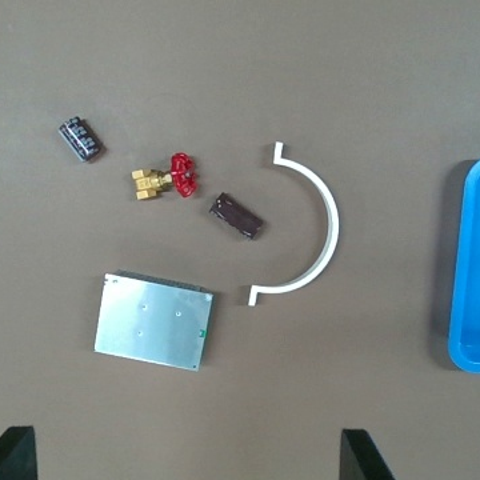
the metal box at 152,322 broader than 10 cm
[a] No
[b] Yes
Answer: b
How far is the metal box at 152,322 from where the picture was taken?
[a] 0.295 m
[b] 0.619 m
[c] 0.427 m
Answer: b
